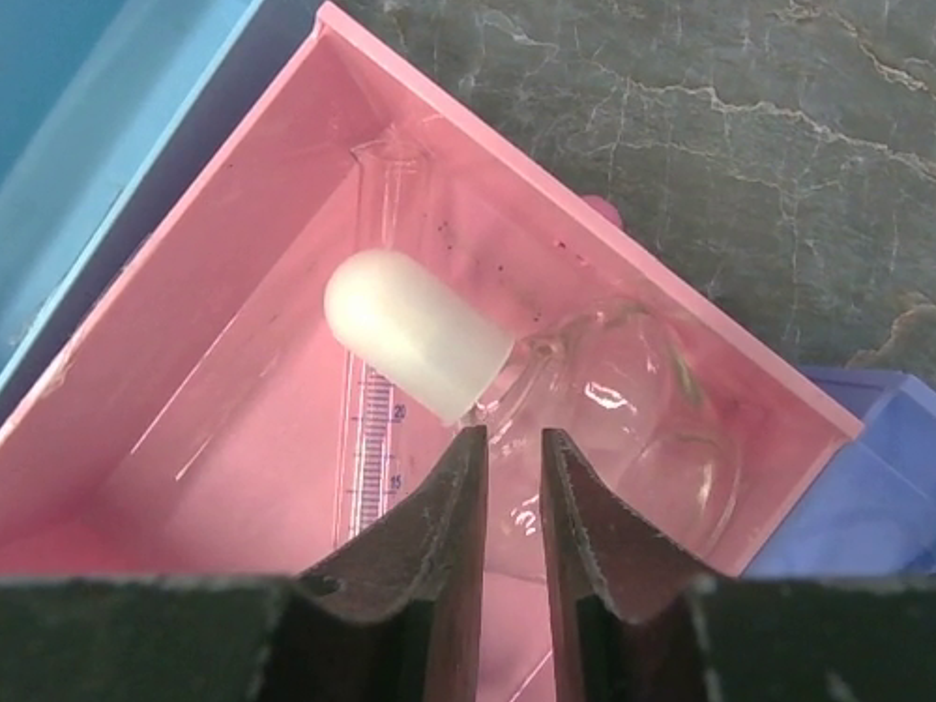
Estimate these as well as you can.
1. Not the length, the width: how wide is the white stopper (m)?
Close to 0.026m.
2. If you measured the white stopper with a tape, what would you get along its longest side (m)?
Roughly 0.045m at its longest.
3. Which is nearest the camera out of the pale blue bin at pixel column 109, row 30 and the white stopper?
The white stopper is in front.
